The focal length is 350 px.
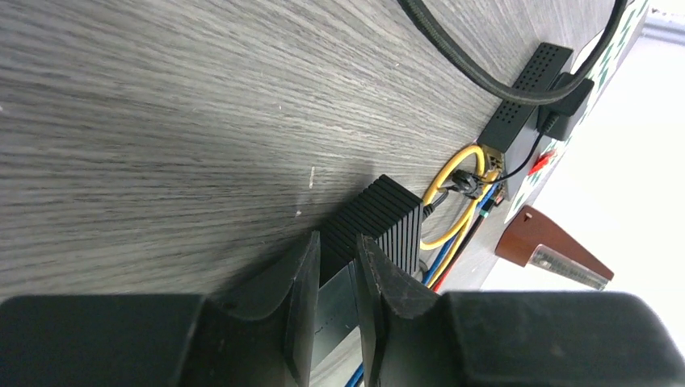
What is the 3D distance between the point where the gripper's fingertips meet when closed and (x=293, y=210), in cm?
2.2

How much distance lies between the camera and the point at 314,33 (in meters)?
0.114

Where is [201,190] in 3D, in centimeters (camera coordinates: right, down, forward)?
(-4.6, -0.1, 11.2)

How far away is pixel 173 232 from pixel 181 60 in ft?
0.179

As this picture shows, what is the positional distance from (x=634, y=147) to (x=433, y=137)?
803 mm

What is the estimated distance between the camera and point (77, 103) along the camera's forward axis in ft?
0.250

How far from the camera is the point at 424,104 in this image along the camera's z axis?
19.2 centimetres

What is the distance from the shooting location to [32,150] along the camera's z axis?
74 millimetres

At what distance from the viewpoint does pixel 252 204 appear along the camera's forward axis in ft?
0.437

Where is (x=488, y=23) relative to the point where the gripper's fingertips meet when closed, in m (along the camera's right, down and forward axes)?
(0.088, -0.118, 0.051)

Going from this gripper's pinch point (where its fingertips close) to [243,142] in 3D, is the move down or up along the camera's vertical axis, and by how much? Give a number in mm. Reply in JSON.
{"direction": "up", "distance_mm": 36}

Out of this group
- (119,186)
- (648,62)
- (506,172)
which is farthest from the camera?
(648,62)

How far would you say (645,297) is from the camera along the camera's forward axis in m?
0.760

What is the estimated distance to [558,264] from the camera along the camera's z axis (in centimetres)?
68.5

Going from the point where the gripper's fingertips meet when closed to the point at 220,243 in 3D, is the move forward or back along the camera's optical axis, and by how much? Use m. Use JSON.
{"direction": "back", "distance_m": 0.018}

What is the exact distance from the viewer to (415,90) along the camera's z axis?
0.178 meters

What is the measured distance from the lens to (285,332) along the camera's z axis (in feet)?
0.204

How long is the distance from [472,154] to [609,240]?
0.720 m

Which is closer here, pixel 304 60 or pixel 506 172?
pixel 304 60

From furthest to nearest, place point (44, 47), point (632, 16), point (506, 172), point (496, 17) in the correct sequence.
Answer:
1. point (632, 16)
2. point (506, 172)
3. point (496, 17)
4. point (44, 47)

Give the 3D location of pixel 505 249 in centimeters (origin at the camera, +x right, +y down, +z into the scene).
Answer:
(34.4, 11.7, 73.4)

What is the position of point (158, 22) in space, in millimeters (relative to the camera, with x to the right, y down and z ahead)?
(-42, -40, 80)

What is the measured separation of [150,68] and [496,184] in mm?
336

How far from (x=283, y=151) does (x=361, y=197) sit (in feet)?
0.195

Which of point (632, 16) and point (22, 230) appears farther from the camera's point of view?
point (632, 16)

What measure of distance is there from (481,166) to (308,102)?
0.774 ft

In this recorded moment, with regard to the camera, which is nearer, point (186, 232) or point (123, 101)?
point (123, 101)
